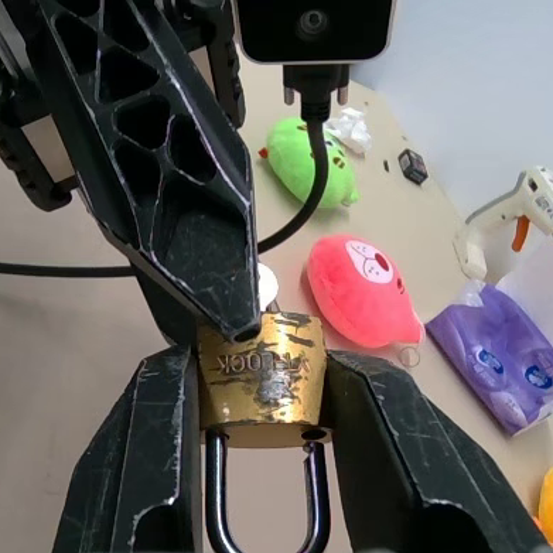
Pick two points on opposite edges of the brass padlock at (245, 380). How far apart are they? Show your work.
Physical size ~ 2.1 cm
Edge pixels: (201, 382), (323, 378)
Size in the image = sqrt((323 - 201)**2 + (382 - 378)**2) = 122 px
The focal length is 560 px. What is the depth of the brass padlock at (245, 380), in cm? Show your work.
Depth = focal length * physical size / size in the image = 560 * 2.1 / 122 = 9.6 cm
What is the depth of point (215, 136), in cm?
9.6
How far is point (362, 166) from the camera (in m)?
0.65
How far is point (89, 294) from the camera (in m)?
0.31
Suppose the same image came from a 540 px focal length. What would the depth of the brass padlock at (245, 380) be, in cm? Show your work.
Depth = focal length * physical size / size in the image = 540 * 2.1 / 122 = 9.3 cm
